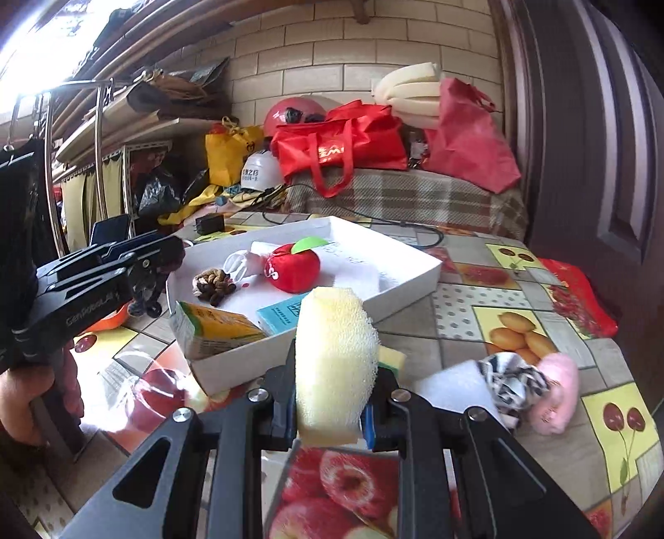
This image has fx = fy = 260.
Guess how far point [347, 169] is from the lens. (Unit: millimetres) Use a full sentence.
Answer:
The depth of point [347, 169] is 633mm.
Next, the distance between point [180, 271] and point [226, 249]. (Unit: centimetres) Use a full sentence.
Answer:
The actual distance between point [180, 271] and point [226, 249] is close to 8cm.
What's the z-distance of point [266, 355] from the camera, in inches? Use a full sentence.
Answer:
The depth of point [266, 355] is 7in.
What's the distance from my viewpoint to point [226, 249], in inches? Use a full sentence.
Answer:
The camera is separated from point [226, 249] by 15in.
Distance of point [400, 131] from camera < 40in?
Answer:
Yes.
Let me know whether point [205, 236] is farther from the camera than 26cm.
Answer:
Yes.
